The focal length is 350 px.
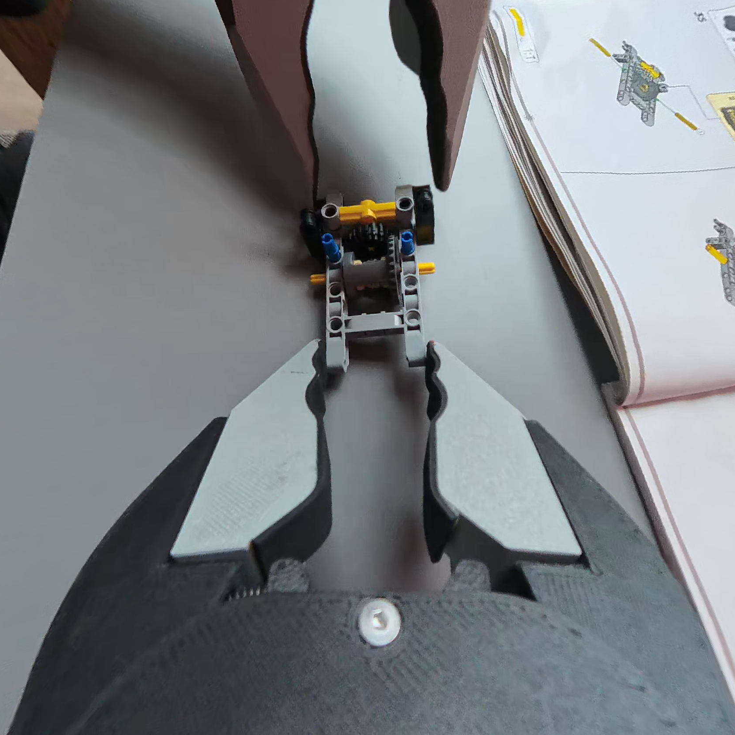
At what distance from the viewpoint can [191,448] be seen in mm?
85

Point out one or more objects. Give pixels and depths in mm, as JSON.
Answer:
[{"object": "assembly", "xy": [371, 272], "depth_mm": 148}]

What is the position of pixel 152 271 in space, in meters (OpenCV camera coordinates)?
(-0.098, -0.043, 0.165)

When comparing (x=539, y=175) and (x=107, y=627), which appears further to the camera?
(x=539, y=175)

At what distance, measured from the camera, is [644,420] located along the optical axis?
152 millimetres

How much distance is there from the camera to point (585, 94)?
20.5cm

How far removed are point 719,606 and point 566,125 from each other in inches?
9.27

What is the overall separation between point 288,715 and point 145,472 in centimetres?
12.6

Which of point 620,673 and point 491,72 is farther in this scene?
point 491,72

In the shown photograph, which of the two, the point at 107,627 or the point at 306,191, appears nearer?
the point at 107,627

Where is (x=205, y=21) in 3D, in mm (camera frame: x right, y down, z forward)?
(-92, -197, 211)

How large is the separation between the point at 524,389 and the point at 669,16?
0.28m

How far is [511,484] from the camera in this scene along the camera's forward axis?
74mm

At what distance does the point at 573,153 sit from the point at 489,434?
7.17 inches

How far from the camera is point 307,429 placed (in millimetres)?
90

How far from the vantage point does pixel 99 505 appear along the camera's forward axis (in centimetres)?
13.6

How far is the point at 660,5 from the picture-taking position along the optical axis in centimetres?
23.7

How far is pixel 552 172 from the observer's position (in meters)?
0.18
